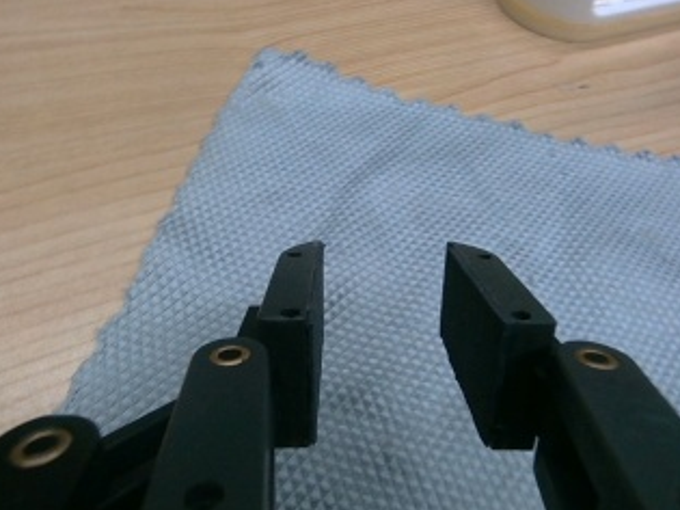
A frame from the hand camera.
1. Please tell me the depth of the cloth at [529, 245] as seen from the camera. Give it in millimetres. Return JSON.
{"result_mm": 165}
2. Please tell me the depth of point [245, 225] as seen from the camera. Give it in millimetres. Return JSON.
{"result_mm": 157}
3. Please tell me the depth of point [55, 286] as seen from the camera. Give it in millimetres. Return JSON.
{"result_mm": 137}
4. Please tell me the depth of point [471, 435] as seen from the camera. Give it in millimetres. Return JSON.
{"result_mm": 128}
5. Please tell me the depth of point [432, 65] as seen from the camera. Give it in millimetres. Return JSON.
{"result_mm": 216}
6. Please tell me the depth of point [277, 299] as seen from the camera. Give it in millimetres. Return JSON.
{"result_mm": 79}
